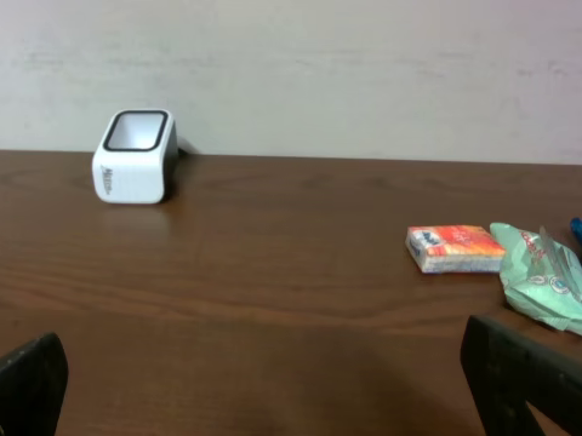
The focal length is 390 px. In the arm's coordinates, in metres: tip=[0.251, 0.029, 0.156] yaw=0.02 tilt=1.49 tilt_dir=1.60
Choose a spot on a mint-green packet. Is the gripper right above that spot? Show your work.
Mint-green packet: pixel (563, 307)
Spot straight below the gripper: below the picture
Gap right in the picture ~ 0.234 m
Gap up in the picture ~ 0.165 m
Picture right, in the arm's axes = (cos(yaw), sin(yaw)) = (cos(0.02), sin(0.02)) = (1.000, 0.020)
Picture up, in the arm's axes = (-sin(yaw), cos(yaw)) = (-0.020, 1.000)
Move = gap right * picture right + gap up * picture up = 0.234 * (1.000, 0.020) + 0.165 * (-0.020, 1.000) = (0.231, 0.170) m
New position = tip + move = (0.251, 0.029) + (0.231, 0.170) = (0.482, 0.199) m
Distance to move = sqrt(0.231**2 + 0.170**2) = 0.287 m
Lined up (within 0.02 m)? 0.287 >= 0.02, so no
